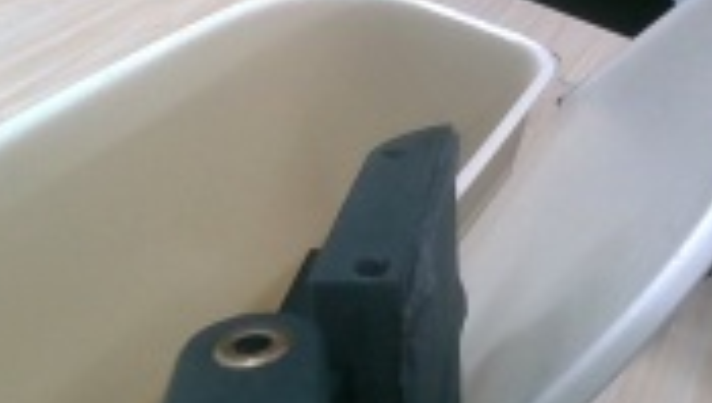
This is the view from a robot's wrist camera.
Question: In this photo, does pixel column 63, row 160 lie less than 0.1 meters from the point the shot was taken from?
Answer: no

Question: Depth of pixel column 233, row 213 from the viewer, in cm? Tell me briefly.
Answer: The camera sees pixel column 233, row 213 at a depth of 23.4 centimeters.

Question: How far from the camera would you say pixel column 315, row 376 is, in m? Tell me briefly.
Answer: Looking through the camera, pixel column 315, row 376 is about 0.069 meters away.

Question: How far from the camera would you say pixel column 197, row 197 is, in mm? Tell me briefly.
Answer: Measured from the camera, pixel column 197, row 197 is 222 millimeters away.

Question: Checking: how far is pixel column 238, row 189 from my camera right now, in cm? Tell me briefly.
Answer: The distance between the lens and pixel column 238, row 189 is 23.3 centimeters.

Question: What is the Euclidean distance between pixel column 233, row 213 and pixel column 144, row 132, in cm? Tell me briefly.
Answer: Going straight from pixel column 233, row 213 to pixel column 144, row 132 covers 4.1 centimeters.

